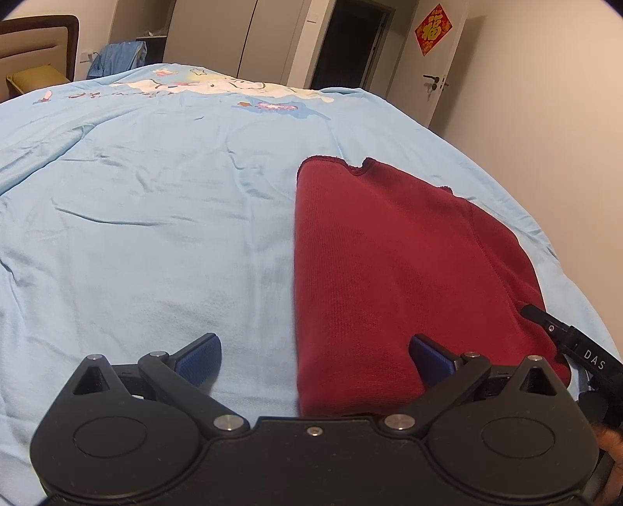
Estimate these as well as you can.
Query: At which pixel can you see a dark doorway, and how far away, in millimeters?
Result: <346, 46>, 3457 millimeters
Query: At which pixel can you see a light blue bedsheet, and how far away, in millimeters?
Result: <136, 233>, 208 millimeters
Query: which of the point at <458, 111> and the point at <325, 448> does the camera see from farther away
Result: point at <458, 111>
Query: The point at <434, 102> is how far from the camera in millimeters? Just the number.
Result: 1872
